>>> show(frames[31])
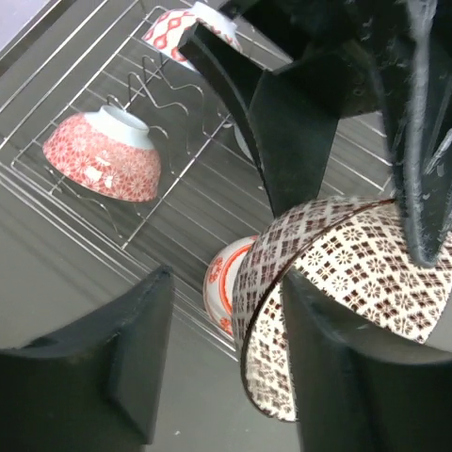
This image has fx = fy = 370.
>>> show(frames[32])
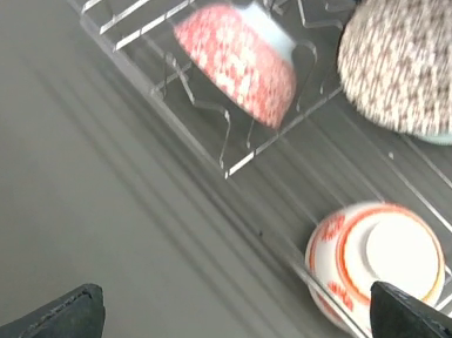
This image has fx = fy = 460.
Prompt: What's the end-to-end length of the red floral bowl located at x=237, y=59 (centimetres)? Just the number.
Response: 9.7

